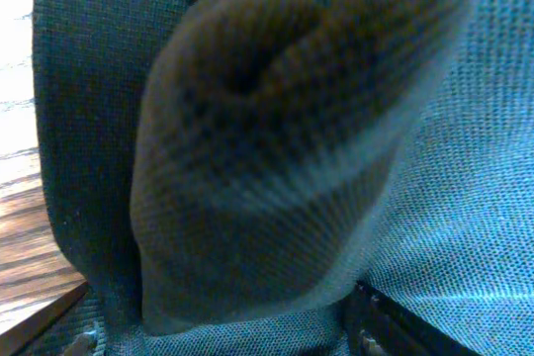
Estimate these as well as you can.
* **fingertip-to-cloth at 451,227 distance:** 6.2 cm
